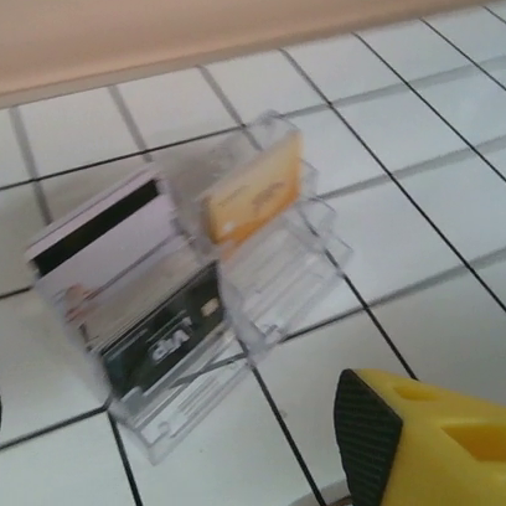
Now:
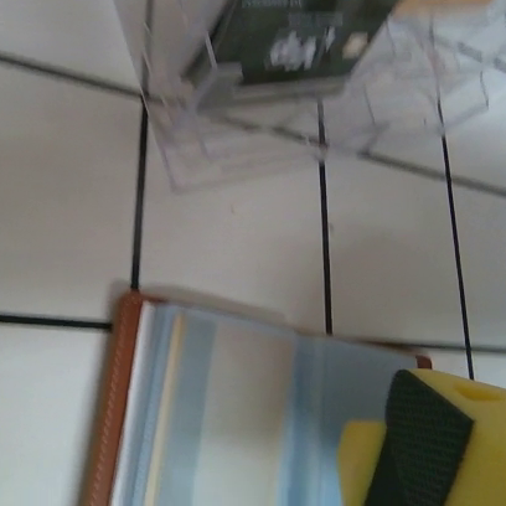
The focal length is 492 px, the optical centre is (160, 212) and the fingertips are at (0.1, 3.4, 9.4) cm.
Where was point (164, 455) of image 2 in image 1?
out of view
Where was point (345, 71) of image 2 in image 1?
[219, 316]
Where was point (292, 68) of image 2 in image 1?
[175, 348]
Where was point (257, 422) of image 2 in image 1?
out of view
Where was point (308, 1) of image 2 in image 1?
[151, 324]
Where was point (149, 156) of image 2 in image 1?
[125, 447]
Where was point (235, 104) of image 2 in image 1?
[152, 397]
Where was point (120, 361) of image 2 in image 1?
out of view
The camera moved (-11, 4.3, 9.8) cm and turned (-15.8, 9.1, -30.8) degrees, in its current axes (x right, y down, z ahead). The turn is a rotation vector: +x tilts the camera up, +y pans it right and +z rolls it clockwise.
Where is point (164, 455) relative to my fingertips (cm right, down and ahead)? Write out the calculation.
Same point in image 1: out of view, so can't triangulate
Estimated depth: about 17.3 cm
Right of the camera = (x - centre x) * depth / focal length = (164 - 160) * 17.3 / 492 = 0.1 cm
Down from the camera = (y - centre y) * depth / focal length = (455 - 212) * 17.3 / 492 = 8.5 cm
Offset = (right, down, depth) - fingertips = (0.1, 8.5, 17.3) - (0.1, 3.4, 9.4) = (0.0, 5.1, 7.9) cm
Would the fingertips close on that exact spot? no
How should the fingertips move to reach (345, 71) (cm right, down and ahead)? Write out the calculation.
Same point in image 1: (219, 316)
Lens distortion: small
With the camera's turn undone = (219, 316) rotated by (15.8, -9.1, 30.8) degrees = (119, 179)
Shift in x = 119 - 345 = -226 px
Pixels from centre = 119 - 160 = -41 px
Depth = (focal length * move right - pixels from centre * move ahead) / shift = (492 * (-11) - (-41) * 9.8) / (-226) = (-5412 - (-401.8)) / (-226) = -5010.2 / (-226) = 22.2 cm
Right of the camera = (x - centre x) * depth / focal length = (345 - 160) * 22.2 / 492 = 8.3 cm
Down from the camera = (y - centre y) * depth / focal length = (71 - 212) * 22.2 / 492 = -6.4 cm
Offset = (right, down, depth) - fingertips = (8.3, -6.4, 22.2) - (0.1, 3.4, 9.4) = (8.2, -9.8, 12.8) cm
Would the fingertips close on that exact spot? no
